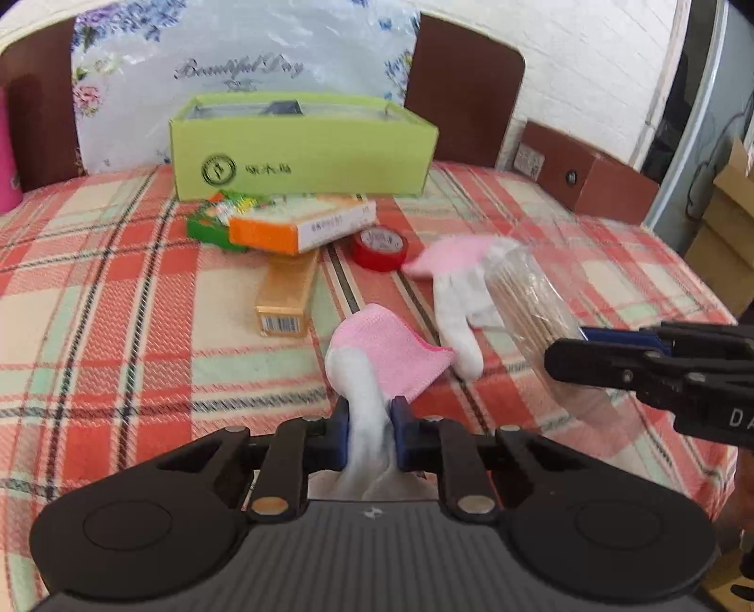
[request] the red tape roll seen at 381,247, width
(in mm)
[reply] around 48 millimeters
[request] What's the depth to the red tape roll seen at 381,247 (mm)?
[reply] around 279 millimeters
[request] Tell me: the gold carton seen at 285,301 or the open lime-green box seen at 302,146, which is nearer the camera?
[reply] the gold carton
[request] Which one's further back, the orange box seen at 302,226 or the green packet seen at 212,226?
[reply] the green packet
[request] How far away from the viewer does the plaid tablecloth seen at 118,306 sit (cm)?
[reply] around 20.8 centimeters
